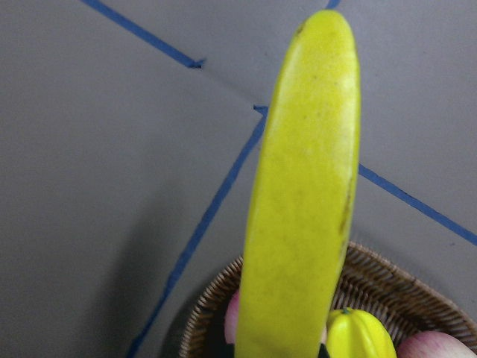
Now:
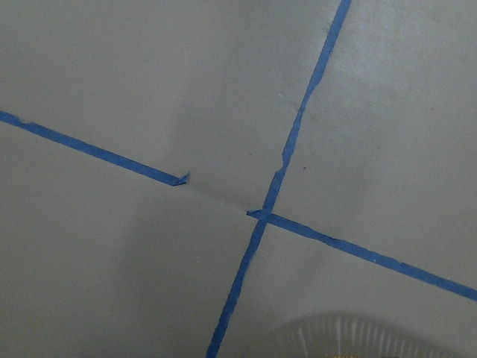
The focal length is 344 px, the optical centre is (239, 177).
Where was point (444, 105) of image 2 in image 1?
[435, 52]
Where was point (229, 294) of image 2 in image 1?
[224, 178]
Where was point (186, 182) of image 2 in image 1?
[201, 66]
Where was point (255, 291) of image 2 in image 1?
[249, 180]
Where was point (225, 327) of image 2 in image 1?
[216, 208]
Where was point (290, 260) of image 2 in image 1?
hidden
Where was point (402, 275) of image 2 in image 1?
[379, 187]
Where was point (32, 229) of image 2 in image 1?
[32, 79]
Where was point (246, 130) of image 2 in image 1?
[266, 31]
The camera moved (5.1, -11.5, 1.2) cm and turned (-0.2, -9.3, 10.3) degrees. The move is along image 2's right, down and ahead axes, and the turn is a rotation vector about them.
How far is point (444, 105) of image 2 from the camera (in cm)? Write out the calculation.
Match in image 1: (435, 52)
Lens distortion: small
Without the rotation = (435, 52) rotated by (0.2, 9.3, -10.3) degrees = (487, -5)
Shift in y = -5 − 105 = -110 px
Pixels from centre = -5 − 177 = -182 px
Depth = (focal length × move down − pixels from centre × move ahead) / shift = (344 × (-11.5) − (-182) × 1.2) / (-110) = (-3956 − (-218.4)) / (-110) = -3737.6 / (-110) = 34.0 cm
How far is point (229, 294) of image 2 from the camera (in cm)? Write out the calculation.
Match in image 1: (224, 178)
Lens distortion: small
Without the rotation = (224, 178) rotated by (0.2, 9.3, -10.3) degrees = (280, 174)
Shift in y = 174 − 294 = -120 px
Pixels from centre = 174 − 177 = -3 px
Depth = (focal length × move down − pixels from centre × move ahead) / shift = (344 × (-11.5) − (-3) × 1.2) / (-120) = (-3956 − (-3.6)) / (-120) = -3952.4 / (-120) = 32.9 cm
